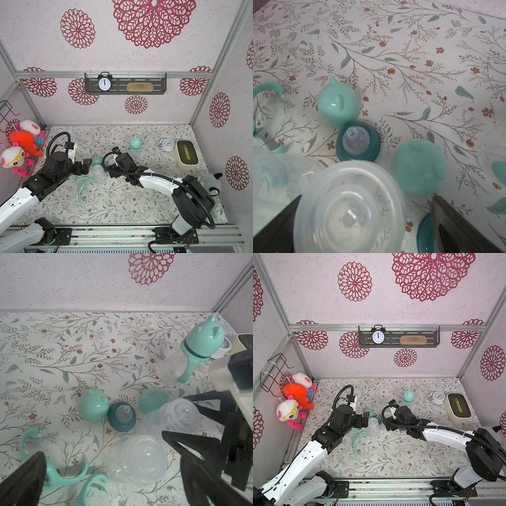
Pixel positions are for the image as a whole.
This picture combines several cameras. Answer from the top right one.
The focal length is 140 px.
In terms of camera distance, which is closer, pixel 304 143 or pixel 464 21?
pixel 304 143

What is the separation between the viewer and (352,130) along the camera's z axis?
0.195 meters

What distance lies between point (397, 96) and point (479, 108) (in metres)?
0.133

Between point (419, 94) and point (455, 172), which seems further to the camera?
point (419, 94)

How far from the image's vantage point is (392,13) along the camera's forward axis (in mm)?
346

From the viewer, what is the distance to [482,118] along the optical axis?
235 millimetres

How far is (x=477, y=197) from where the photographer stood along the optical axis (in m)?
0.193

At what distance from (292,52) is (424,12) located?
0.321 metres

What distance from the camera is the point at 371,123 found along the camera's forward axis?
236 millimetres

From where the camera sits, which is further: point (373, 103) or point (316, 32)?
point (316, 32)

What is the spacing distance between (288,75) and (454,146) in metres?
0.333

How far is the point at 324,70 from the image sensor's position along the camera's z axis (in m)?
0.283

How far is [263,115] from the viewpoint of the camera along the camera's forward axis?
24.7 centimetres

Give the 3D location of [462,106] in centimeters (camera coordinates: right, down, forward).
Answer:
(13.6, -3.2, 24.4)

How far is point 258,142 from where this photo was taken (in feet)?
0.746

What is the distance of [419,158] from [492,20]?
1.164ft

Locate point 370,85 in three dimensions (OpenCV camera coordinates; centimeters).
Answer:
(-1.7, -7.2, 26.5)
